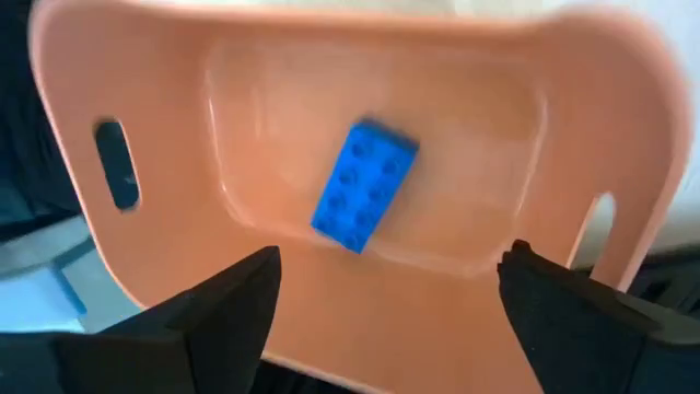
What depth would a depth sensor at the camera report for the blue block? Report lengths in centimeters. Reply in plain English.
16.3 cm or so.
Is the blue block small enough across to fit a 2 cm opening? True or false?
false
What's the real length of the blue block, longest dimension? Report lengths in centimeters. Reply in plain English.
I'd put the blue block at 6.2 cm.
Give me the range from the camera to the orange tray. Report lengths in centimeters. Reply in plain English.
Approximately 17.8 cm.
